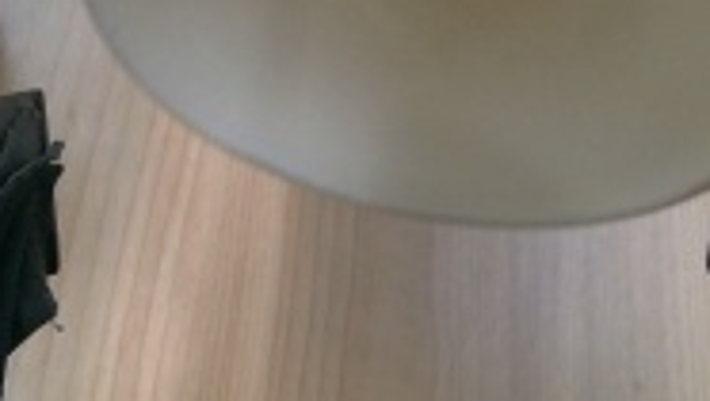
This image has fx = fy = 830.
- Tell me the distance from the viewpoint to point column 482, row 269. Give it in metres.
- ~0.206 m
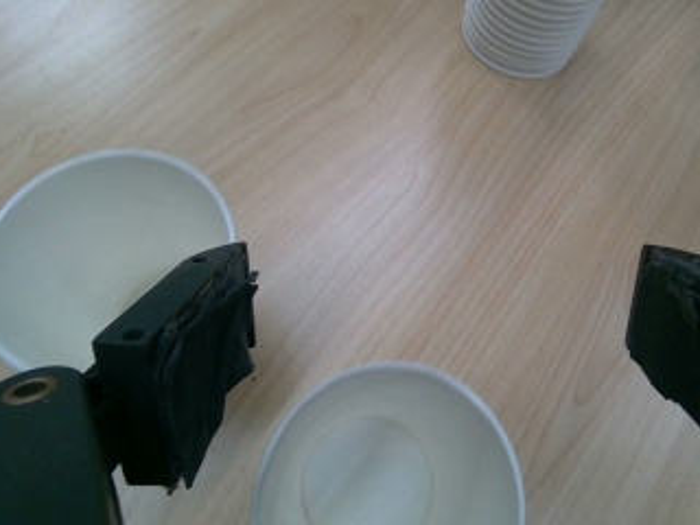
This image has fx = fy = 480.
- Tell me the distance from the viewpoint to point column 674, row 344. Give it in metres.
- ~0.082 m
